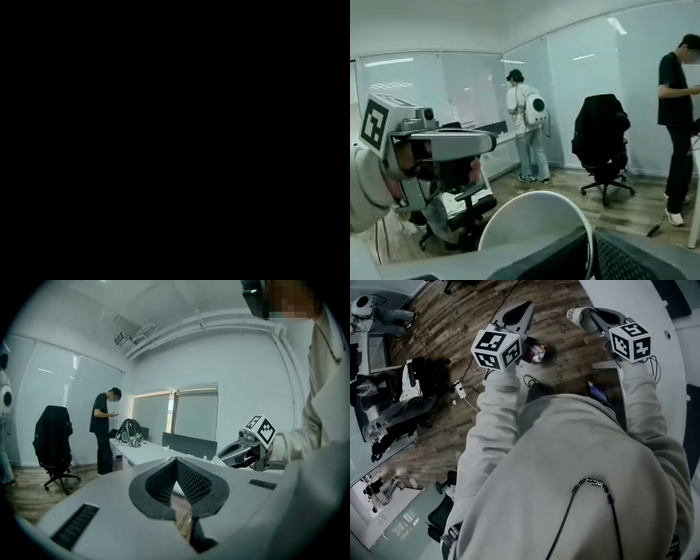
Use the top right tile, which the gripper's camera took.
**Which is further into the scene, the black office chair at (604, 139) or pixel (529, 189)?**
Farther: pixel (529, 189)

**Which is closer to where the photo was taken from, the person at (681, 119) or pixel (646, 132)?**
The person at (681, 119) is closest.

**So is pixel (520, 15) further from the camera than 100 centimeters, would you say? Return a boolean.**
true

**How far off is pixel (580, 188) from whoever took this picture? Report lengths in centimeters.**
About 208 centimeters from the camera.

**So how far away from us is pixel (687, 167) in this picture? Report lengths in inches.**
Maybe 36 inches.

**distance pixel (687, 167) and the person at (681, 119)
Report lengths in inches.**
Looks like 17 inches.

